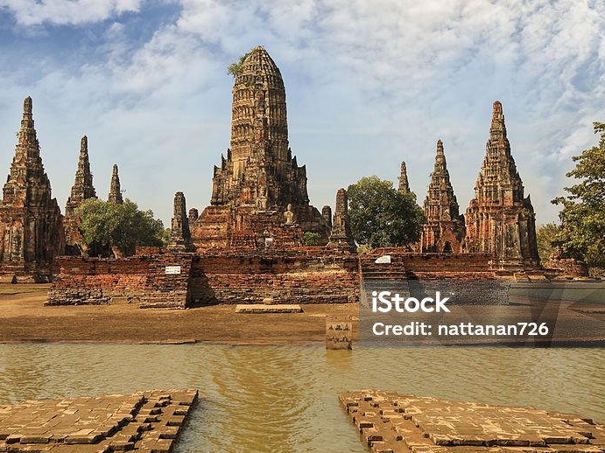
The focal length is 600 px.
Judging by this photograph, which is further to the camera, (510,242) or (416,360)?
(510,242)

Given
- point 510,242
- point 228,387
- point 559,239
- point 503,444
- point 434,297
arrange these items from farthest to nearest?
point 510,242
point 559,239
point 434,297
point 228,387
point 503,444

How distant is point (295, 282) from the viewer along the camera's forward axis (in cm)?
1807

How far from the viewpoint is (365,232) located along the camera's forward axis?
5209cm

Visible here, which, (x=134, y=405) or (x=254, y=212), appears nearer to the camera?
(x=134, y=405)

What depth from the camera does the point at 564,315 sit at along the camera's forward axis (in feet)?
49.6

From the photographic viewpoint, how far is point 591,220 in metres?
23.1

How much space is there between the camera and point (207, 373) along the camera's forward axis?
7915mm

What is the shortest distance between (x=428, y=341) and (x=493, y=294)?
8.04m

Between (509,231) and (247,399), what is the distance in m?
36.6

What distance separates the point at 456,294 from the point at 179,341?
10.0 meters

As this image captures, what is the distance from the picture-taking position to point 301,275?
18180 mm

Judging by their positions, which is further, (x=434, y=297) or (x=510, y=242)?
(x=510, y=242)

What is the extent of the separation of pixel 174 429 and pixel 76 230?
55185 mm

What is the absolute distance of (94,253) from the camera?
51221 millimetres

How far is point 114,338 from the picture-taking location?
1068 centimetres

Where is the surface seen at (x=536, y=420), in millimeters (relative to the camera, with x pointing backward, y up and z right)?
(-5401, -1689, 2031)

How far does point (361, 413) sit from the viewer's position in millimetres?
5819

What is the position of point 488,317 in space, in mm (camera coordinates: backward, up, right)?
(-13540, -2011, 4090)

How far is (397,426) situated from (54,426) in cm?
291

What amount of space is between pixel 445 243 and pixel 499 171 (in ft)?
41.8

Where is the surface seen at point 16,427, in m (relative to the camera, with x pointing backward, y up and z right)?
(-4.96, -1.68, -2.40)

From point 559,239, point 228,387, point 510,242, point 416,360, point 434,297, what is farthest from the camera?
point 510,242
